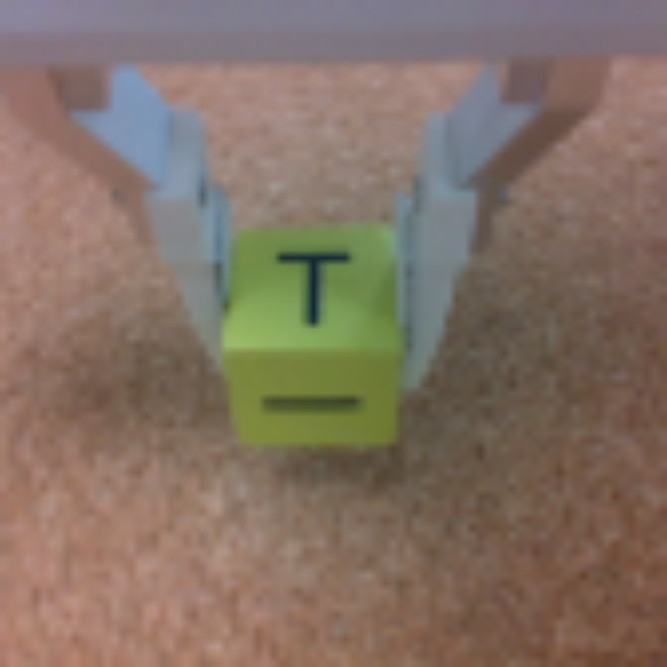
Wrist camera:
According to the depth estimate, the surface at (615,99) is 12.2 inches from the camera.
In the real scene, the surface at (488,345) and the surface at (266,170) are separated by 4.4 inches, point to point.
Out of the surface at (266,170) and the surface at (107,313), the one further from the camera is the surface at (266,170).
